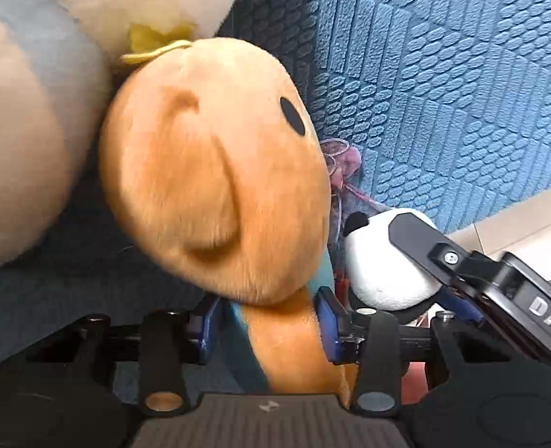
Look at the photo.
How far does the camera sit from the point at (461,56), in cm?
21.0 centimetres
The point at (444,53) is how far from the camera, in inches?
8.3 inches
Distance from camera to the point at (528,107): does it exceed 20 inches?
No
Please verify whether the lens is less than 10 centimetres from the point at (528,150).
No
